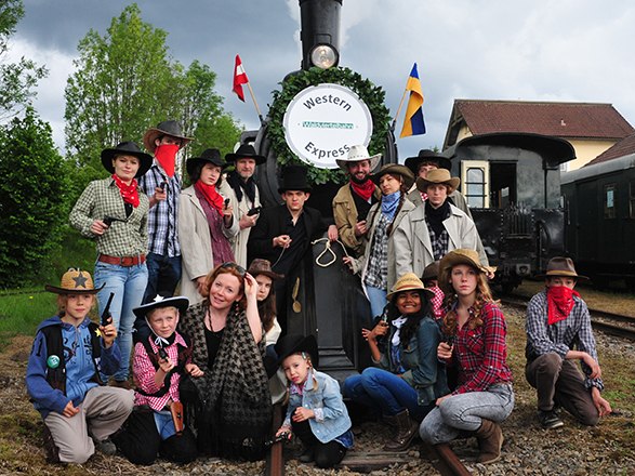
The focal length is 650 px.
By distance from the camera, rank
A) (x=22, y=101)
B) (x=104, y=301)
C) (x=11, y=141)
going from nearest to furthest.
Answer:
(x=104, y=301) < (x=11, y=141) < (x=22, y=101)

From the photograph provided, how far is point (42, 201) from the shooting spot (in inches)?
618

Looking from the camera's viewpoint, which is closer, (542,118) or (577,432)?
(577,432)

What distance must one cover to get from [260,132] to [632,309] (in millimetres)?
8712

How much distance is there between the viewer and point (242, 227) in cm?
503

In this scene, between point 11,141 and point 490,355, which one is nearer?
point 490,355

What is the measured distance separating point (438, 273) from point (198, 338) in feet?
4.96

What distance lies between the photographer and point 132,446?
369 cm

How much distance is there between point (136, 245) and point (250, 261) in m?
0.99

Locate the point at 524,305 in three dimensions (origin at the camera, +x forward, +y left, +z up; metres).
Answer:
(12.36, -3.91, -1.28)

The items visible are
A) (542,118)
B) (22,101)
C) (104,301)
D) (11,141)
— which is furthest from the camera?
(542,118)

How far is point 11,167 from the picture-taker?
15.7 meters

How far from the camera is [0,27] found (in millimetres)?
21553

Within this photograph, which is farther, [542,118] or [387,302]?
[542,118]

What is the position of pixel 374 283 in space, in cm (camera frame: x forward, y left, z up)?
(489, -43, -34)

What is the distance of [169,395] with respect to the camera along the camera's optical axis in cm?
384

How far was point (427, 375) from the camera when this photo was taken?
155 inches

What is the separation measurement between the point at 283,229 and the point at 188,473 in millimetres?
2109

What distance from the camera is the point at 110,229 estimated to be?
14.8 feet

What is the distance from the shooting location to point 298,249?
5.09 m

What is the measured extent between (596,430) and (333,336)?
1934 mm

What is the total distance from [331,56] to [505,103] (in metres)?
30.1

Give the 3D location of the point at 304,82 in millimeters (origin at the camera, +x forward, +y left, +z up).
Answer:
(5719, 114, 1358)
